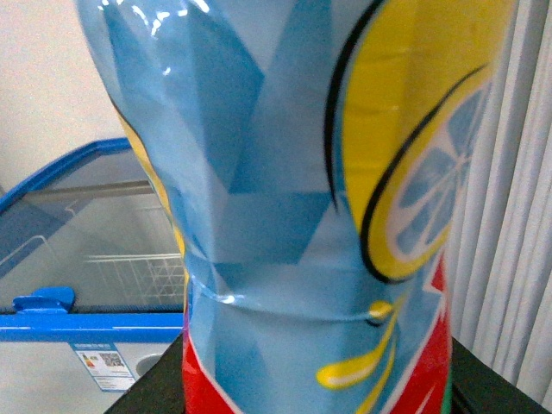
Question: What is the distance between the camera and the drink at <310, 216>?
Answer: 5.6cm

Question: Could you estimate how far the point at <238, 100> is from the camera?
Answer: 5.1cm

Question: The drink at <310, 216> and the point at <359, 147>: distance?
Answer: 1.3cm

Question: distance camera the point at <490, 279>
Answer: 47.5cm

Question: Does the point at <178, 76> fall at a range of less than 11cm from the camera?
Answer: Yes

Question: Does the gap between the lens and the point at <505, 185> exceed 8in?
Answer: Yes

